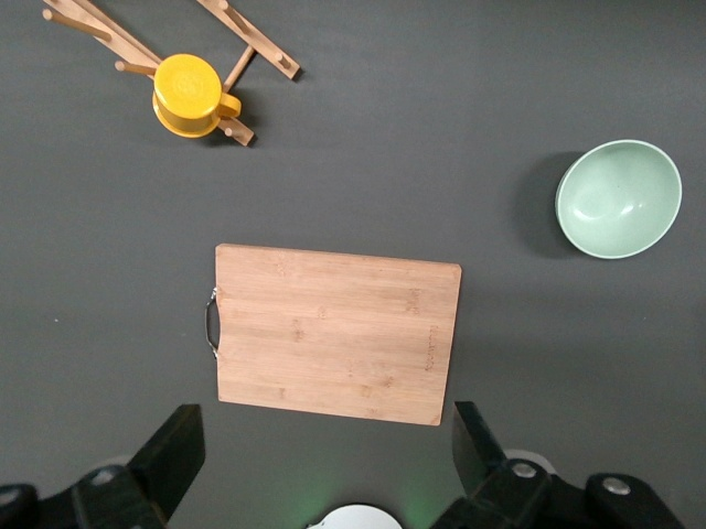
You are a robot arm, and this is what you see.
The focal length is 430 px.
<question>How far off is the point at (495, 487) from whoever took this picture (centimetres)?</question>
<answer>10</answer>
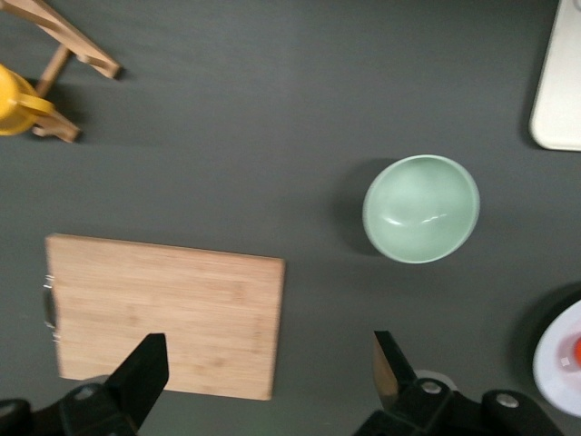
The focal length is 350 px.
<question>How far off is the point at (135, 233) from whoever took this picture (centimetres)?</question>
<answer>49</answer>
